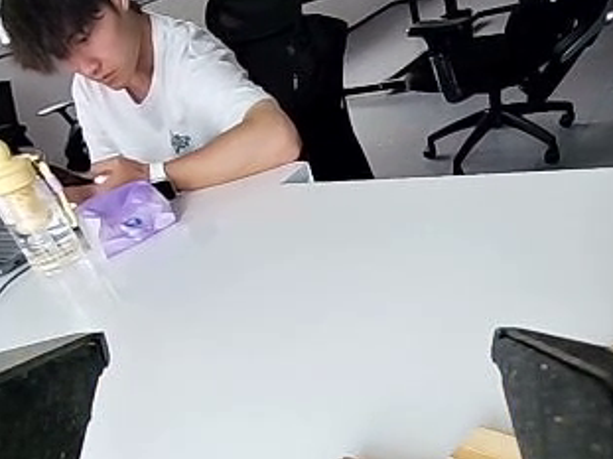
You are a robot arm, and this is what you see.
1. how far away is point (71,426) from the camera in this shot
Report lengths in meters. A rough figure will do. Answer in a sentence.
Point (71,426) appears at a camera distance of 0.08m.
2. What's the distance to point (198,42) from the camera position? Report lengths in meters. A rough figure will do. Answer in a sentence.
Relative to the camera, point (198,42) sits at a depth of 1.05m.
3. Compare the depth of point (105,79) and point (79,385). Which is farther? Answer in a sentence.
Comparing point (79,385) and point (105,79), the more distant object is point (105,79).
